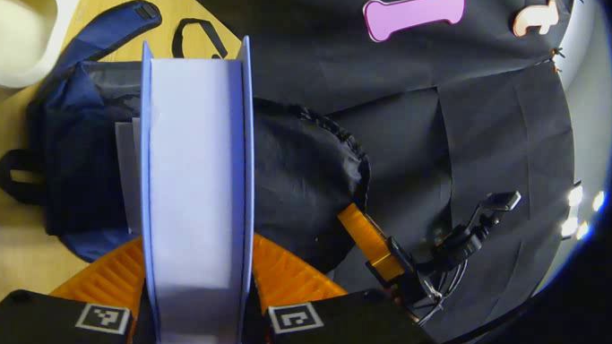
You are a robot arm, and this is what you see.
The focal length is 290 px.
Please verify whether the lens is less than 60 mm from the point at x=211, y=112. no
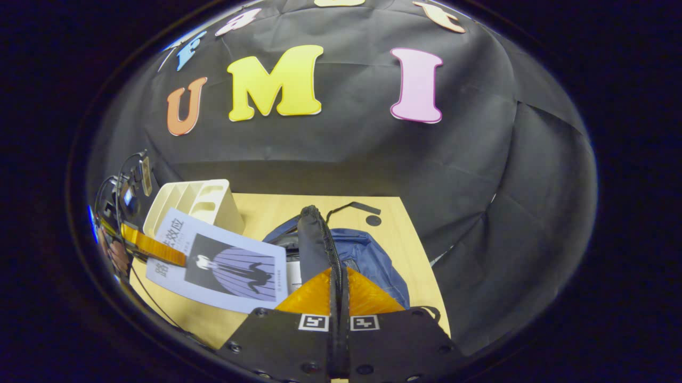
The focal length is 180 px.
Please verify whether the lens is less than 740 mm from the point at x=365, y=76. yes
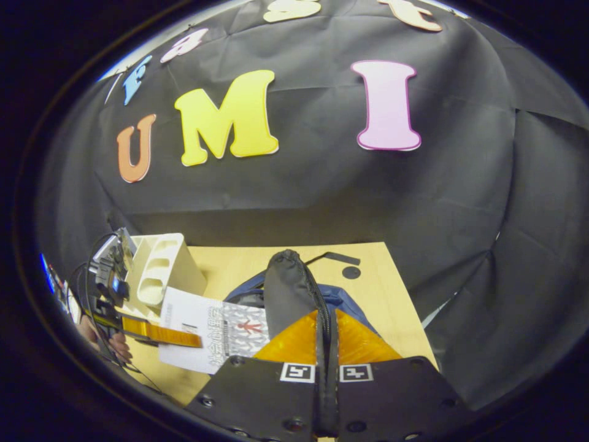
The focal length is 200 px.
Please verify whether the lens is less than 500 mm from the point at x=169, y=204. no
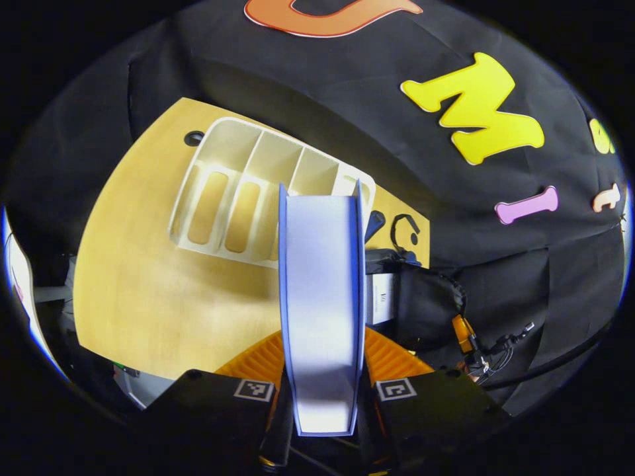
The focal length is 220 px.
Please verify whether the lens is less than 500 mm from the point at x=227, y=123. yes
